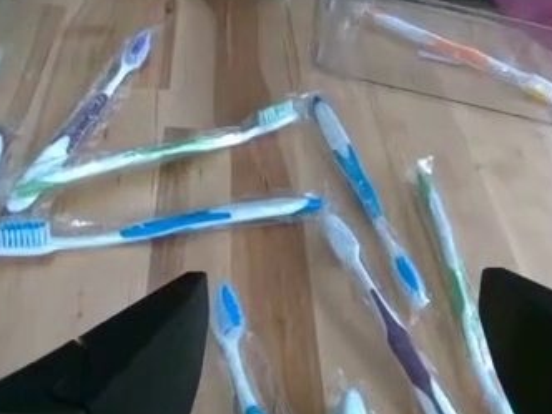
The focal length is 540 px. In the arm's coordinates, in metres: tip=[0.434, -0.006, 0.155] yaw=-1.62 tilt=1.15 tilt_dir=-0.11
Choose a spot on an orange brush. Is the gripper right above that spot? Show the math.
Orange brush: at (476, 60)
Where the gripper would land: below the picture
Error right in the picture ≈ 0.137 m
Error up in the picture ≈ 0.305 m
Picture right, in the arm's axes = (cos(yaw), sin(yaw)) = (cos(-1.62), sin(-1.62)) = (-0.049, -0.999)
Picture up, in the arm's axes = (-sin(yaw), cos(yaw)) = (0.999, -0.049)
Move = error right * picture right + error up * picture up = 0.137 * (-0.049, -0.999) + 0.305 * (0.999, -0.049) = (0.298, -0.152) m
Goal = tip + move = (0.434, -0.006) + (0.298, -0.152) = (0.732, -0.158) m
Length of the move = sqrt(0.298^2 + (-0.152)^2) = 0.335 m
Lined up (within 0.02 m)? 0.335 >= 0.02, so no
